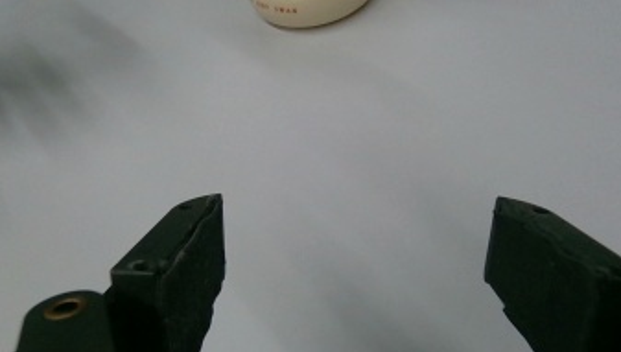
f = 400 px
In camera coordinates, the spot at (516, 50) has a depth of 9.4 inches.
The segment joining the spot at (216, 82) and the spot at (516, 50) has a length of 7.7 inches.
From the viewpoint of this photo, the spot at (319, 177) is 8.4 inches away.
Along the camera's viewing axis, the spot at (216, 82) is 11.3 inches out.
